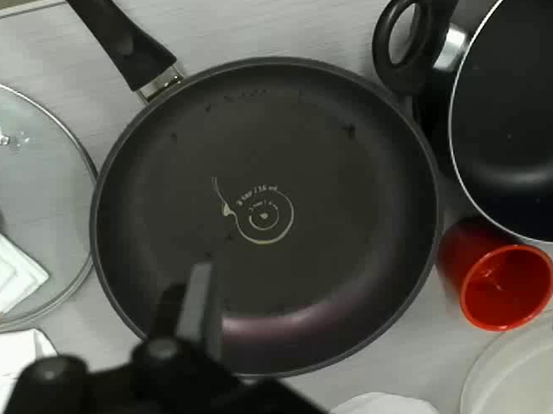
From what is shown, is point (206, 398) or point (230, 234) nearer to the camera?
point (206, 398)

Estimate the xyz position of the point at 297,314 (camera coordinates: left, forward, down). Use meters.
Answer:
(-0.021, 0.631, 0.111)

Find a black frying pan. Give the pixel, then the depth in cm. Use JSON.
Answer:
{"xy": [267, 168], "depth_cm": 56.8}

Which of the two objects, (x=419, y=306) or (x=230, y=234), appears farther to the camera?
(x=419, y=306)

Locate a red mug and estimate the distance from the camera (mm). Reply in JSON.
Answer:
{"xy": [506, 285], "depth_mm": 615}

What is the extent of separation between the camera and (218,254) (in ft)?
1.949

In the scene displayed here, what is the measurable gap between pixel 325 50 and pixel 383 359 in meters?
0.335

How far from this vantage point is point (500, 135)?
59.2cm

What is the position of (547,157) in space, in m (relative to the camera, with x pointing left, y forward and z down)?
(-0.265, 0.606, -0.048)

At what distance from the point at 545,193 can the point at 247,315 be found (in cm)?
31.7

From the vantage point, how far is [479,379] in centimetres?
68.2

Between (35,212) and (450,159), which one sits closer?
(450,159)

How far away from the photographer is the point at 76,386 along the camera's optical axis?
102mm

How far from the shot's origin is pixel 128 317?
1.804 feet

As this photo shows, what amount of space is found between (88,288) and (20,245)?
0.245 feet

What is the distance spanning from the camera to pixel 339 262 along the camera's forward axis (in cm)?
61.5

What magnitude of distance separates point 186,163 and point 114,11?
0.521 feet

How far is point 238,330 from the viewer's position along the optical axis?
2.042 feet

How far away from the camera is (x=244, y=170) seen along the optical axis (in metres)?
0.567
